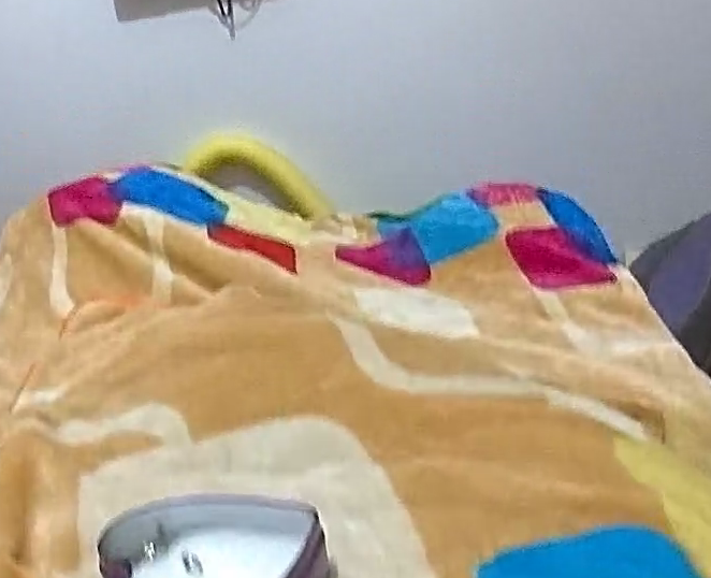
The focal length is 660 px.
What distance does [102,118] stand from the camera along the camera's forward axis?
5.050 feet

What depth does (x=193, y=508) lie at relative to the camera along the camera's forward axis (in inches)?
11.57

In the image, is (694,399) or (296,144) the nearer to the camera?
(694,399)

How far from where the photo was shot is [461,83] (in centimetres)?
147.5

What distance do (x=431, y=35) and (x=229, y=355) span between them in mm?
1211

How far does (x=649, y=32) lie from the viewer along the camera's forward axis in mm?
1382

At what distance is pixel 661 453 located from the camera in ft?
1.161

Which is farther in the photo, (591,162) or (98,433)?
(591,162)

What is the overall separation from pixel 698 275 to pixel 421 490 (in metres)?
1.257

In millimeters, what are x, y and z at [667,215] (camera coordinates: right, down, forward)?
(791, -224, 1563)

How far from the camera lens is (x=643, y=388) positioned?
21.59 inches

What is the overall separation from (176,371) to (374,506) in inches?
6.82

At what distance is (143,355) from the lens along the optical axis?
0.444 m

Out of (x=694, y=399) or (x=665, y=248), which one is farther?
(x=665, y=248)

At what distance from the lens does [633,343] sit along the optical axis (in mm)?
623

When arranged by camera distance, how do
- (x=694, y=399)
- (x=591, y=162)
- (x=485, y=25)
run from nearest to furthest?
(x=694, y=399)
(x=485, y=25)
(x=591, y=162)

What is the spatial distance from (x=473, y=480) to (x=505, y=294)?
0.423 meters

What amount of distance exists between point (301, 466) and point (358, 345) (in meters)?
0.113

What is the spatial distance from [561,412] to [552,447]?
4.4 centimetres

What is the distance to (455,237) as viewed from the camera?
31.97 inches

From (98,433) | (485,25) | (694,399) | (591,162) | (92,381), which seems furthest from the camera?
(591,162)

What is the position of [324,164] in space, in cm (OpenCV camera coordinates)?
(-6.7, -30.0, 158.0)

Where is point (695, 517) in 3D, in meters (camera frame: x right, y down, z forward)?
(0.179, 0.104, 0.295)
